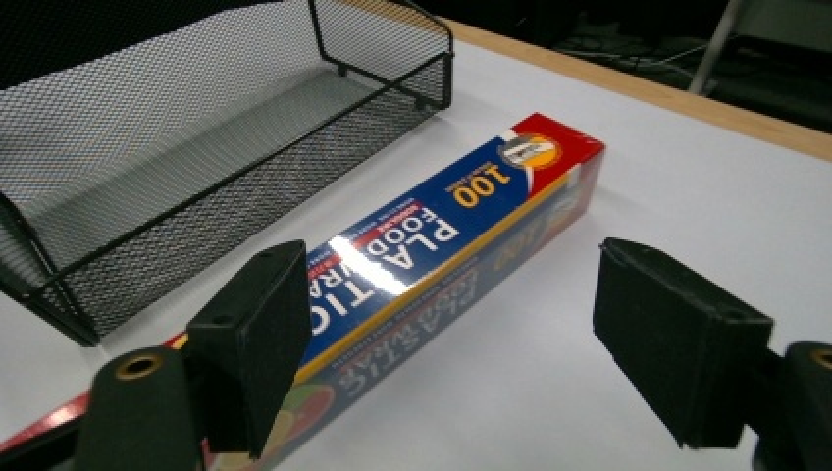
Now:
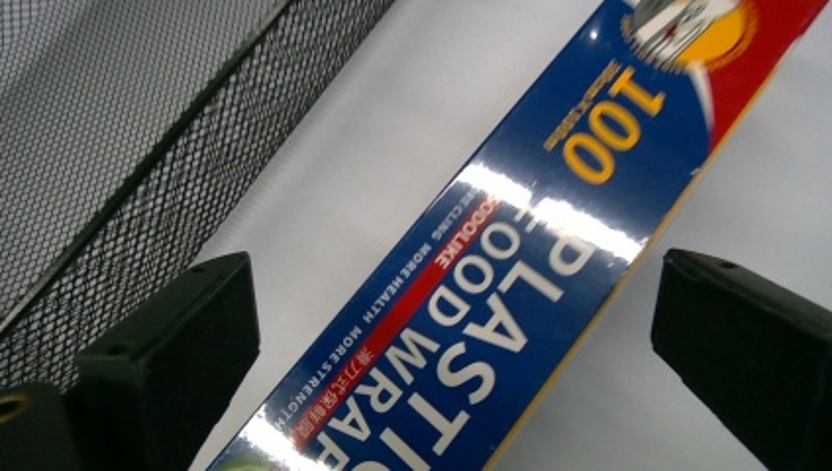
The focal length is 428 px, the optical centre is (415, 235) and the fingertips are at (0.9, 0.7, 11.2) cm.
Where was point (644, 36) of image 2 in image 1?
[507, 154]
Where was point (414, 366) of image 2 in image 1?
[353, 269]
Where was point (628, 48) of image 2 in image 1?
[498, 157]
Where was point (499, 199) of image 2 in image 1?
[416, 208]
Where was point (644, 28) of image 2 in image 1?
[508, 151]
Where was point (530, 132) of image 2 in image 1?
[439, 184]
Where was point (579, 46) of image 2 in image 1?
[474, 154]
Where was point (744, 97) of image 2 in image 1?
[549, 181]
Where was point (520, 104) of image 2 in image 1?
[438, 174]
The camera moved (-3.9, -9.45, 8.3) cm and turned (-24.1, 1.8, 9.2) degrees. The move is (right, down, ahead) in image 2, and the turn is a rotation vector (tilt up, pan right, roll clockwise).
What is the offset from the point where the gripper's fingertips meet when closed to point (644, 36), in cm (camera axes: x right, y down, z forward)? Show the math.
Match in image 1: (507, 154)
Lens distortion: small
With the camera's turn undone = (507, 154) rotated by (24.1, -1.8, -9.2) degrees = (477, -77)
Disparity in x = 477 − 644 = -167 px
Pixels from centre = 477 − 415 = 62 px
Depth = (focal length × move right − pixels from centre × move ahead) / disparity = (428 × (-3.9) − 62 × 8.3) / (-167) = (-1669.2 − 514.6) / (-167) = -2183.8 / (-167) = 13.1 cm
Right of the camera = (x − centre x) × depth / focal length = (644 − 415) × 13.1 / 428 = 7.0 cm
Down from the camera = (y − centre y) × depth / focal length = (36 − 235) × 13.1 / 428 = -6.1 cm
From the fingertips = (right, down, depth) − fingertips = (7.0, -6.1, 13.1) − (0.9, 0.7, 11.2) = (6.1, -6.8, 1.9) cm
Between the fingers? no
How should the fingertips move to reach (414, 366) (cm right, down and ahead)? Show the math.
Match in image 1: (353, 269)
Lens distortion: small
With the camera's turn undone = (353, 269) rotated by (24.1, -1.8, -9.2) degrees = (327, 95)
Disparity in y = 95 − 366 = -271 px
Pixels from centre = 95 − 235 = -140 px
Depth = (focal length × move down − pixels from centre × move ahead) / disparity = (428 × (-9.45) − (-140) × 8.3) / (-271) = (-4044.6 − (-1162)) / (-271) = -2882.6 / (-271) = 10.6 cm
Right of the camera = (x − centre x) × depth / focal length = (414 − 415) × 10.6 / 428 = 0.0 cm
Down from the camera = (y − centre y) × depth / focal length = (366 − 235) × 10.6 / 428 = 3.2 cm
From the fingertips = (right, down, depth) − fingertips = (0.0, 3.2, 10.6) − (0.9, 0.7, 11.2) = (-0.9, 2.5, -0.6) cm
Between the fingers? no
